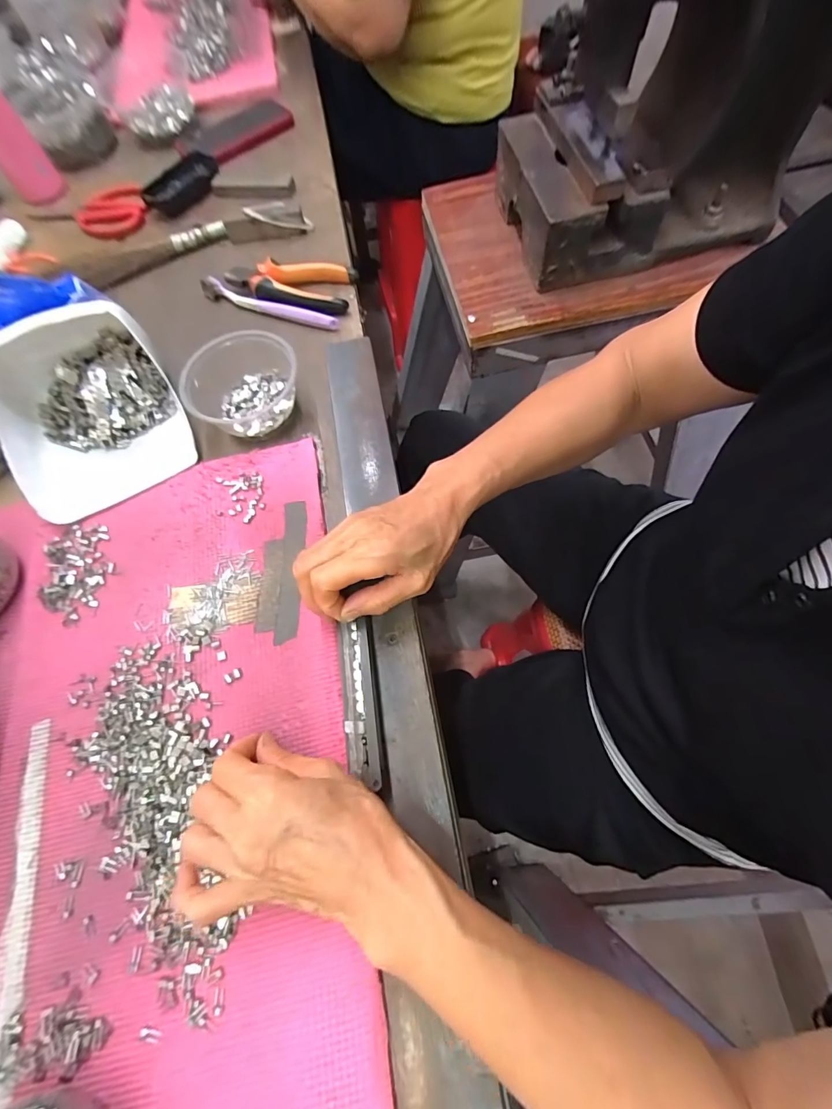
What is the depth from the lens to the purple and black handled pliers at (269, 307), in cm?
49.7
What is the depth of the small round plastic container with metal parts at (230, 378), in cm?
42.1
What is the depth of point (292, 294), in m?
0.485
